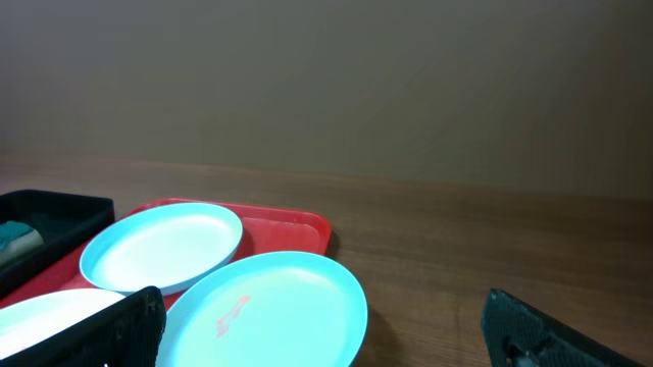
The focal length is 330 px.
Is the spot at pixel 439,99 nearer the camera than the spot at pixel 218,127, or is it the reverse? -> The spot at pixel 439,99 sits closer.
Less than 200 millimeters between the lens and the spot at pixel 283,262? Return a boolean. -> false
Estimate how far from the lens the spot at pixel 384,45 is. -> It's 531 millimeters away.
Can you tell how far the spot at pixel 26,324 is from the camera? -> It's roughly 304 millimeters from the lens.
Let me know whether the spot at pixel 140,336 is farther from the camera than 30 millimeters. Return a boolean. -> true
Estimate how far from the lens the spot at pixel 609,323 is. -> Maybe 318 millimeters.
